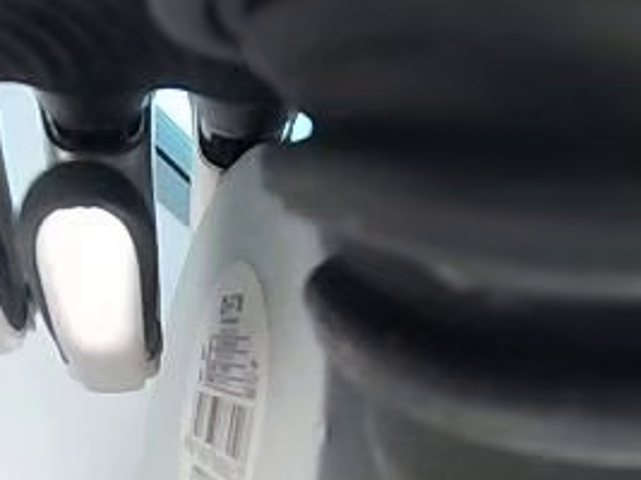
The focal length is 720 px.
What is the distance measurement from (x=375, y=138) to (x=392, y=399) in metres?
0.021

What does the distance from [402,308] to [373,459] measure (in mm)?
20

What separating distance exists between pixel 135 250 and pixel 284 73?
2.41 inches

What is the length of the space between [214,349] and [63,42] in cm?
4.5

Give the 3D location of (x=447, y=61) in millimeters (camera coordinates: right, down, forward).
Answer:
(8, -12, 52)

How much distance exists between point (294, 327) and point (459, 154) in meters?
0.035

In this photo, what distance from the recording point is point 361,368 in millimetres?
62

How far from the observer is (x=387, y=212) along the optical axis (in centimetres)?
5.6

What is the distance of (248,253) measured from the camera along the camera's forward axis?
0.098 meters

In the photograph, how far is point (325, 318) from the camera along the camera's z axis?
0.223 feet

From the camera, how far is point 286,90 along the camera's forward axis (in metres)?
0.063

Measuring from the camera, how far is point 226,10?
6.4 centimetres

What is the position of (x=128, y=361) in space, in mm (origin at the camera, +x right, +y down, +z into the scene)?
(-34, 21, 125)

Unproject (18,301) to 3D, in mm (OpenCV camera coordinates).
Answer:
(-51, 10, 119)

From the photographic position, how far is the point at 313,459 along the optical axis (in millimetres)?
74

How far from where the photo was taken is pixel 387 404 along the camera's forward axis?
6.1 centimetres

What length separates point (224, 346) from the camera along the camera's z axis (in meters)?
0.100
